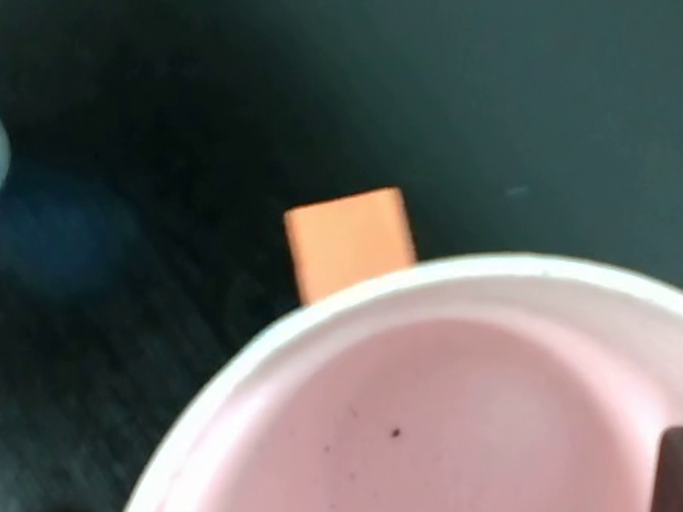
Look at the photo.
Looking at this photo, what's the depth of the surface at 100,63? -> Maybe 37.9 cm.
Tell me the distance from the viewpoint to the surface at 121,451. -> Looks like 34.7 cm.
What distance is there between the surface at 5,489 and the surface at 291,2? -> My estimate is 21.8 cm.
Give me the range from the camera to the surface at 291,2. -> Looks like 37.7 cm.
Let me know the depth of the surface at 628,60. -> Roughly 35.8 cm.
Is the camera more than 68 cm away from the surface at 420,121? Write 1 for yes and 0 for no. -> 0
